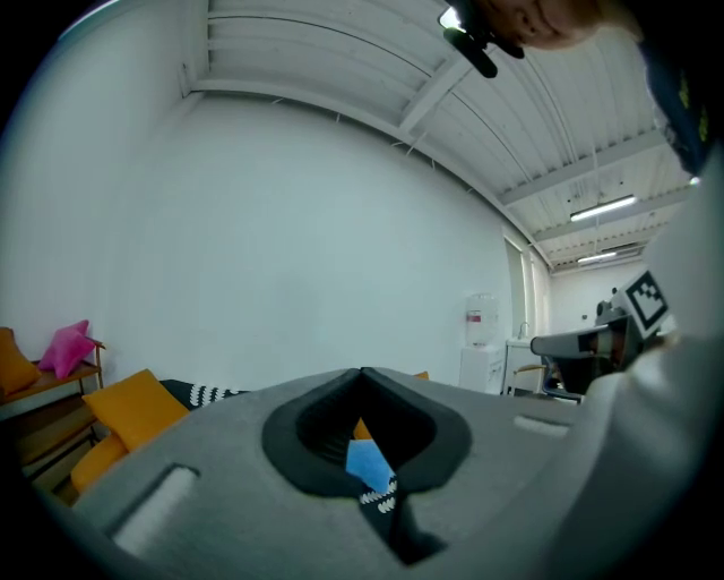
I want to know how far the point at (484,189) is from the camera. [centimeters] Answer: 172.0 cm, roughly.
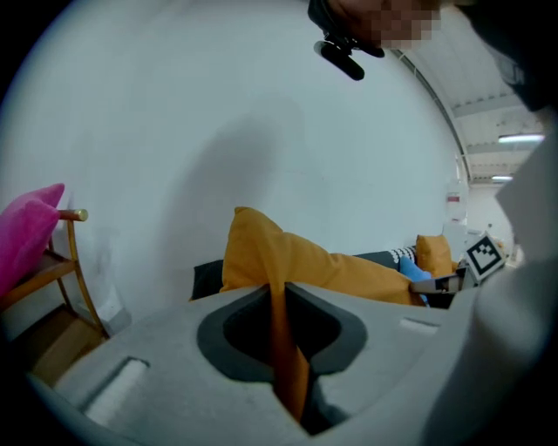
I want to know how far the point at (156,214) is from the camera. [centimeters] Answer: 30.4 cm, roughly.
